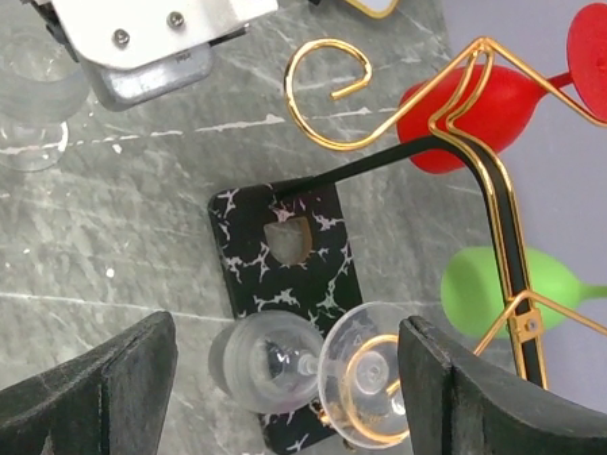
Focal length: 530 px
What's the z-distance of the spot at pixel 29,199 from the camera (metres)? Digits only.
0.442
How far is the spot at pixel 210,42 beyond the spot at pixel 522,444 as seen from the camera (metres)? Digits only.
0.129
What is the true 3D distance from the spot at pixel 210,42 to the spot at pixel 207,301 (metres)? Digits only.
0.344
Give me the range from the camera to the spot at pixel 91,11. (Unit: metres) Digits only.
0.175
Need depth of the spot at pixel 354,4 from the camera. (Unit: metres) Digits only.
0.608
How far back from the lens is the spot at pixel 56,218 (metres)? Digits only.
0.450
Let me check the distance from the spot at pixel 91,11 to the spot at pixel 29,199. (Unit: metres) Digits only.
0.314
